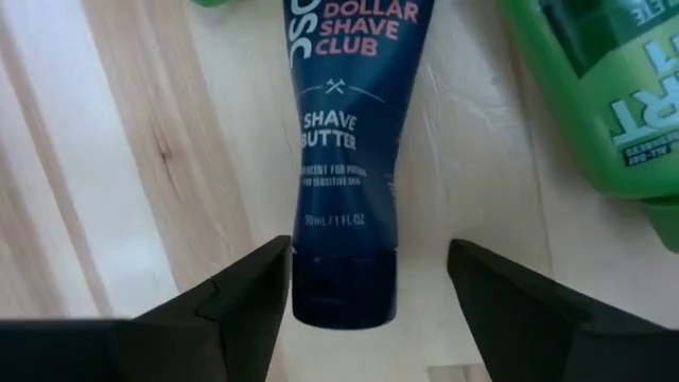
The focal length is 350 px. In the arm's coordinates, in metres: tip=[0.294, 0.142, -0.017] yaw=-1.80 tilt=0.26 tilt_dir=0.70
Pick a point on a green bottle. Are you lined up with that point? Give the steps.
Green bottle: at (605, 96)
Spot straight below the gripper: (373, 251)
Gap right in the picture ~ 0.048 m
Gap up in the picture ~ 0.045 m
Picture right, in the arm's axes = (cos(yaw), sin(yaw)) = (cos(-1.80), sin(-1.80)) = (-0.227, -0.974)
Picture up, in the arm's axes = (-sin(yaw), cos(yaw)) = (0.974, -0.227)
Move = gap right * picture right + gap up * picture up = 0.048 * (-0.227, -0.974) + 0.045 * (0.974, -0.227) = (0.033, -0.057) m
Goal = tip + move = (0.294, 0.142) + (0.033, -0.057) = (0.327, 0.085) m
Length of the move = sqrt(0.033**2 + (-0.057)**2) = 0.066 m
Lined up (within 0.02 m)? 0.066 >= 0.02, so no
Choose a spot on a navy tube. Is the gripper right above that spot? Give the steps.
Navy tube: at (350, 159)
Spot straight below the gripper: (373, 251)
Gap right in the picture ~ -0.002 m
Gap up in the picture ~ 0.032 m
Picture right, in the arm's axes = (cos(yaw), sin(yaw)) = (cos(-1.80), sin(-1.80)) = (-0.227, -0.974)
Picture up, in the arm's axes = (-sin(yaw), cos(yaw)) = (0.974, -0.227)
Move = gap right * picture right + gap up * picture up = -0.002 * (-0.227, -0.974) + 0.032 * (0.974, -0.227) = (0.032, -0.005) m
Goal = tip + move = (0.294, 0.142) + (0.032, -0.005) = (0.326, 0.137) m
Length of the move = sqrt(0.032**2 + (-0.005)**2) = 0.032 m
Lined up (within 0.02 m)? 0.032 >= 0.02, so no
